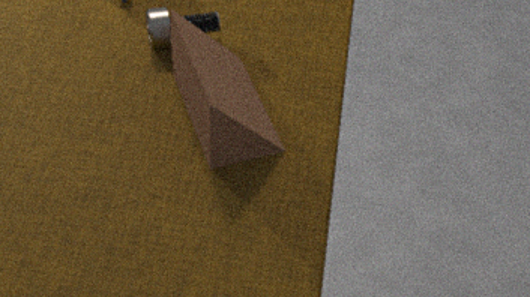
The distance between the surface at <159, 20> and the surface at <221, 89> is 0.090 m.
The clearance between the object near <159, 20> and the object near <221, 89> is 0.015 m.
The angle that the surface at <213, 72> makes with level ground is 49 degrees.
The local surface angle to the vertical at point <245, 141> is 0 degrees.
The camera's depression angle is 50 degrees.
